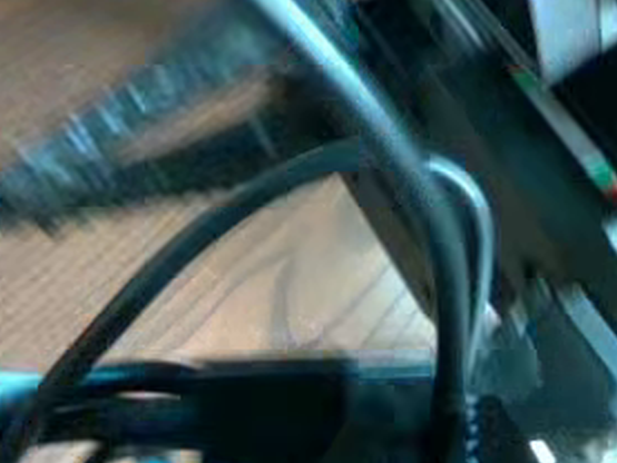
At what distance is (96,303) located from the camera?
13.61 inches

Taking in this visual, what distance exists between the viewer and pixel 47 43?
36.3cm

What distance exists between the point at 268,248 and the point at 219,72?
0.922 feet

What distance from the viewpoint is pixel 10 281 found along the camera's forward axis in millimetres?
325

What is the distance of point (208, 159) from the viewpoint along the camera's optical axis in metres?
0.168

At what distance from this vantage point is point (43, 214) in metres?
0.151

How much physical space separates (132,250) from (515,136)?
0.264 meters

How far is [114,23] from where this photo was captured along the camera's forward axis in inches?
15.34

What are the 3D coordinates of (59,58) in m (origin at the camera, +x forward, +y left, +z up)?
(0.365, 0.116, 0.083)

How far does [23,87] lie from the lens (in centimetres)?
35.0

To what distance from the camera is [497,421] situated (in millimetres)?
82

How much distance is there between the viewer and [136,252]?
365 mm

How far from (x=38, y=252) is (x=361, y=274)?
192 millimetres

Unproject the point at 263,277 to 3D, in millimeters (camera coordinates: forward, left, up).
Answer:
(408, 22, -24)

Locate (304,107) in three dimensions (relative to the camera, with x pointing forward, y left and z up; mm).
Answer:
(160, 0, 27)
